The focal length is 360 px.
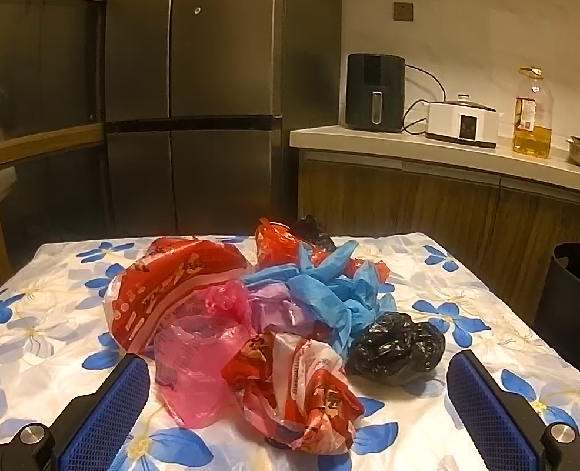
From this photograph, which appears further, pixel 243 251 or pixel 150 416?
pixel 243 251

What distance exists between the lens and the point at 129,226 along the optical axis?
1.30m

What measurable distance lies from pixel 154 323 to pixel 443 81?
1.47 meters

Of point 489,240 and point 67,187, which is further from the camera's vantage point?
point 67,187

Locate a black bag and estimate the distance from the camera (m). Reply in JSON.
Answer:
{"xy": [396, 347], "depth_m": 0.288}

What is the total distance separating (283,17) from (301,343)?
0.96 m

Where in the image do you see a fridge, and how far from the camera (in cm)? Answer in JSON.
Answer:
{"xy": [205, 67], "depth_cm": 97.7}

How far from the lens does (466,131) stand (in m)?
1.08

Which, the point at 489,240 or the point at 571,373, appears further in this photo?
the point at 489,240

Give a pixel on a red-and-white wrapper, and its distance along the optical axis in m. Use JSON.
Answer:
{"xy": [299, 397], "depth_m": 0.223}

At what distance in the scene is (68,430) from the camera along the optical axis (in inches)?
2.55

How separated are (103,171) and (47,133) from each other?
13.35 inches

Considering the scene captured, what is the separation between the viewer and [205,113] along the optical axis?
1028mm

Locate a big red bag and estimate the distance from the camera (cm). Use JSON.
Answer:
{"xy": [163, 291], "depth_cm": 30.5}

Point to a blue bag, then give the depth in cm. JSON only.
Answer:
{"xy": [334, 291], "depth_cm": 34.6}

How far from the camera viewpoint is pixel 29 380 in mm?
253

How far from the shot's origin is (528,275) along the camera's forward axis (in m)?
0.93

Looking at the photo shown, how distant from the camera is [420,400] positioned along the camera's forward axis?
0.28 metres

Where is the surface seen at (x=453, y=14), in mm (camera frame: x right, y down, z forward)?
(678, -947, 1215)

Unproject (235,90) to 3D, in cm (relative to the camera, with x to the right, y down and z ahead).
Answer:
(-15.6, -41.4, 96.8)

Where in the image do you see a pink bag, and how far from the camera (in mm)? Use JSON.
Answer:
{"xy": [196, 361], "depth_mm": 253}

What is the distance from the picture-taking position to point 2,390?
230mm

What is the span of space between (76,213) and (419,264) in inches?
50.66
